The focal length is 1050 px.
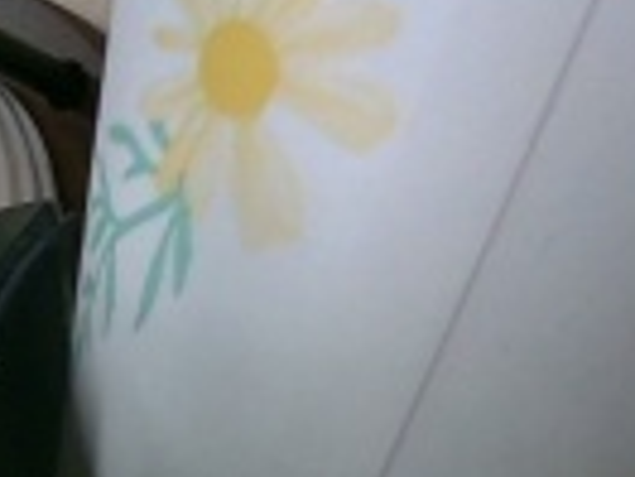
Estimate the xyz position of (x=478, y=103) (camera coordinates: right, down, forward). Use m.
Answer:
(0.008, -0.007, 0.053)

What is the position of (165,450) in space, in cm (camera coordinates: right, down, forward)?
(-0.9, 1.3, 6.4)

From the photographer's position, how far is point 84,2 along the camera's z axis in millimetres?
197

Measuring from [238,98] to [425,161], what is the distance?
0.011 meters

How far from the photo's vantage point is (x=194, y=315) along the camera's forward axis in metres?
0.061

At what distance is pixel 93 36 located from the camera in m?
0.187

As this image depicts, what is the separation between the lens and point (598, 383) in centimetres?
5.6

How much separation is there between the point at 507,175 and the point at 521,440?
1.5 centimetres

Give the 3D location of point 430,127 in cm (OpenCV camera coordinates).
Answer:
(0.6, -0.6, 5.3)

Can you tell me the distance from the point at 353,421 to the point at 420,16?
0.022m

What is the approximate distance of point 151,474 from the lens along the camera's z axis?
0.213 ft

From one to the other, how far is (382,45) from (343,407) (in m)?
0.020

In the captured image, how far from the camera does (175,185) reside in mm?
60

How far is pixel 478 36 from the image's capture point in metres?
0.052

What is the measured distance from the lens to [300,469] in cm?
6.0

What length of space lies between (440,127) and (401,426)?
0.054 ft

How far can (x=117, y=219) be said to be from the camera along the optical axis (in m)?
0.065
